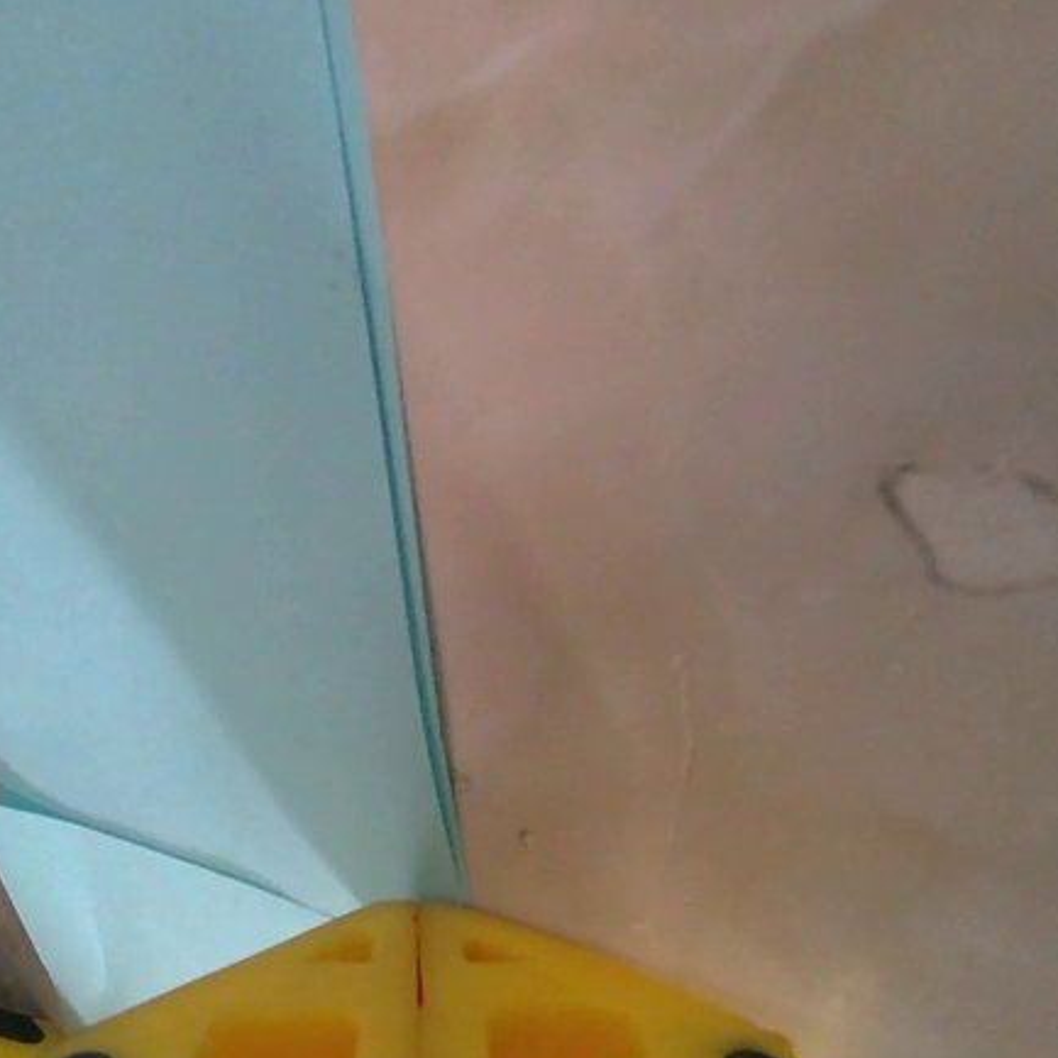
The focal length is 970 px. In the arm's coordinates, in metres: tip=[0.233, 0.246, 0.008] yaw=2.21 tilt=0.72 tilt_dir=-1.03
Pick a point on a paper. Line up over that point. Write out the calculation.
Paper: pixel (94, 216)
Going straight down, the gripper lands at: (426, 942)
Error right in the picture ≈ -0.040 m
Error up in the picture ≈ 0.066 m
Picture right, in the arm's axes = (cos(yaw), sin(yaw)) = (cos(2.21), sin(2.21)) = (-0.597, 0.803)
Picture up, in the arm's axes = (-sin(yaw), cos(yaw)) = (-0.803, -0.597)
Move = error right · picture right + error up · picture up = -0.040 · (-0.597, 0.803) + 0.066 · (-0.803, -0.597) = (-0.029, -0.072) m
Target = tip + move = (0.233, 0.246) + (-0.029, -0.072) = (0.204, 0.174) m
Length of the move = √((-0.029)² + (-0.072)²) = 0.078 m
Already lined up (within 0.02 m)? 0.078 ≥ 0.02, so no
